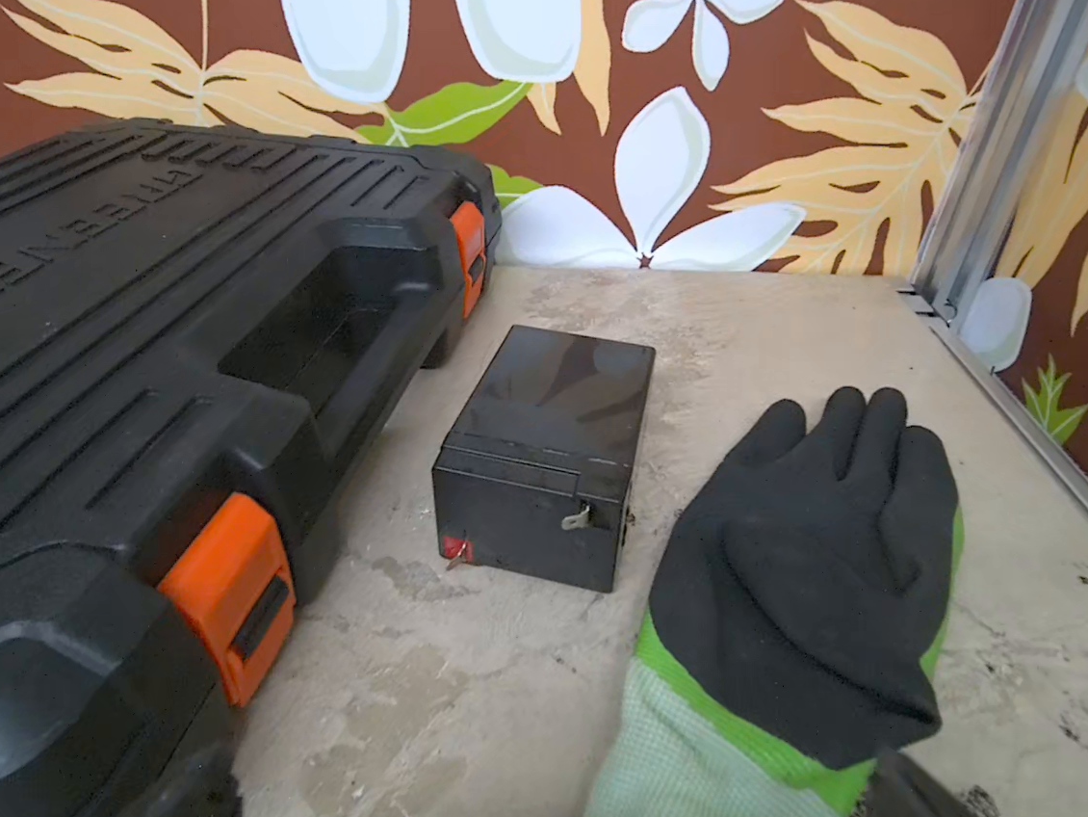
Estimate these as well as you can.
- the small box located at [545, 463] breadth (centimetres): 6.8
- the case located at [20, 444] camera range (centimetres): 18.4
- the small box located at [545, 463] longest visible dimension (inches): 4.1
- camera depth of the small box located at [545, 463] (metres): 0.229
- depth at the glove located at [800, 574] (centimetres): 22.9
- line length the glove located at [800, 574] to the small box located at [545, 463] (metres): 0.097
